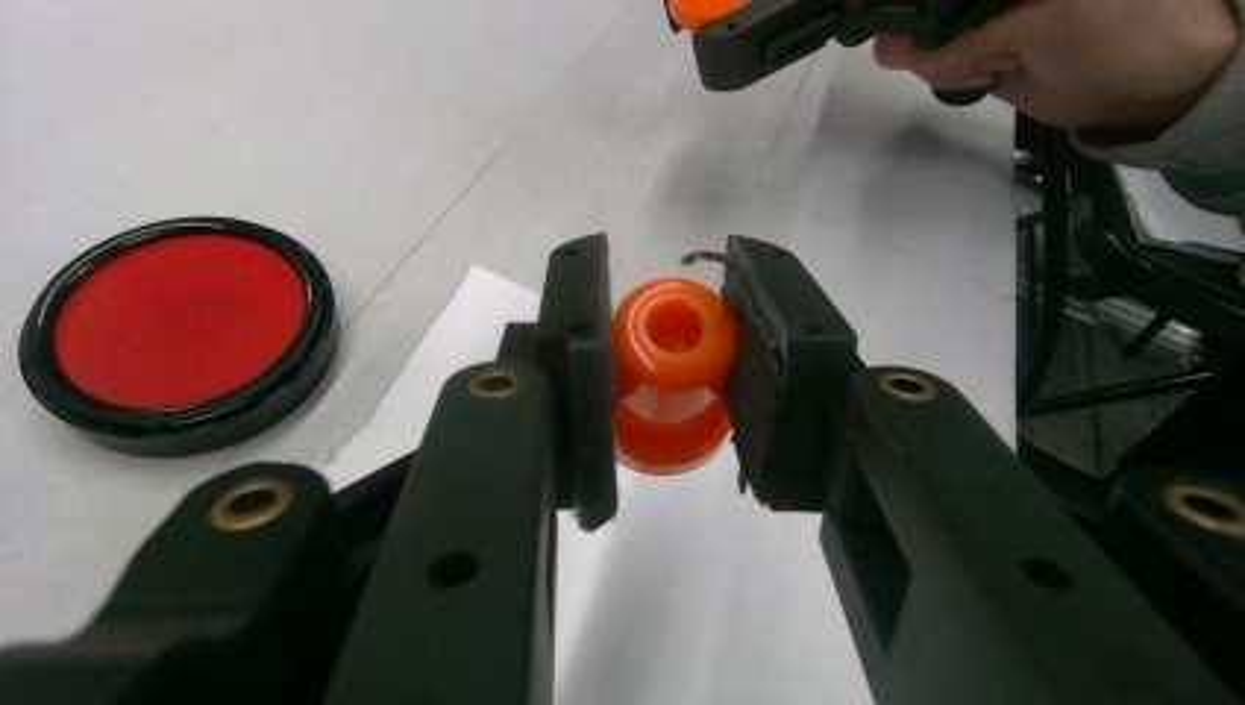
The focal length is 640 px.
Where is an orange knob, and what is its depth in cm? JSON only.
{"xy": [676, 339], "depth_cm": 10.1}
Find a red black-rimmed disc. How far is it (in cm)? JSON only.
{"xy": [180, 333], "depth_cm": 15.8}
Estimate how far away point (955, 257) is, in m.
0.251
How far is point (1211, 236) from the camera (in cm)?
70.4
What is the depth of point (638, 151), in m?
0.251
